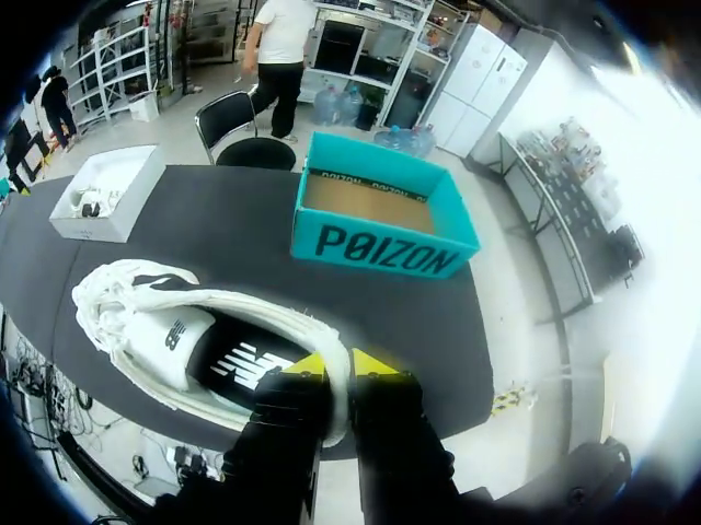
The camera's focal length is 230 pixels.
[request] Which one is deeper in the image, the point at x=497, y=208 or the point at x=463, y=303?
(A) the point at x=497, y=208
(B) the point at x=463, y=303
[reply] A
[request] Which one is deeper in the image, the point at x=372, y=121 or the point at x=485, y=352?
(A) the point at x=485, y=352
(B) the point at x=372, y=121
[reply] B
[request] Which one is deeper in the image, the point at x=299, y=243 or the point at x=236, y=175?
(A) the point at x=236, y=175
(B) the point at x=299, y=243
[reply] A
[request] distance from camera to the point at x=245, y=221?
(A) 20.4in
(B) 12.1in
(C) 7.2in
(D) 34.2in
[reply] A
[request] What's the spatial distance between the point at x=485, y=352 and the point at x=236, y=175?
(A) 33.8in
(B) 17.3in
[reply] A
